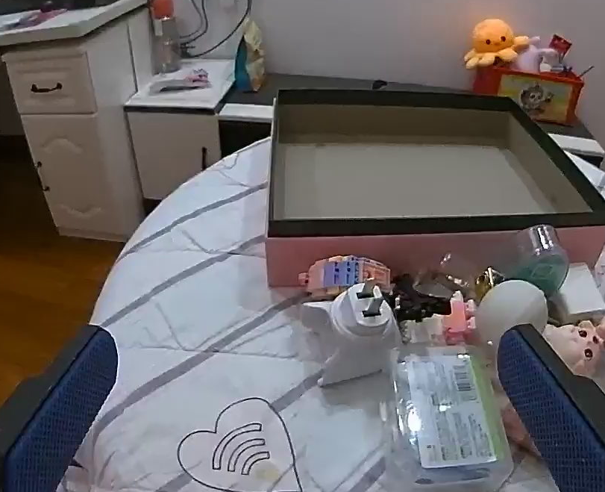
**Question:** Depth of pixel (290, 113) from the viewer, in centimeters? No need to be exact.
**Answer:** 49 centimeters

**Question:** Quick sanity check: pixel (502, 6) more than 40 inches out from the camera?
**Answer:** yes

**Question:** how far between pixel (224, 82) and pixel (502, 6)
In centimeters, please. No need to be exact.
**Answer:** 95 centimeters

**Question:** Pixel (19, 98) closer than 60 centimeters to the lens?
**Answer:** no

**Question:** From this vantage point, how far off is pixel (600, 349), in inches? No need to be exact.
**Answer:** 10 inches

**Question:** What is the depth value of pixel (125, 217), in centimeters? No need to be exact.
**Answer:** 140 centimeters

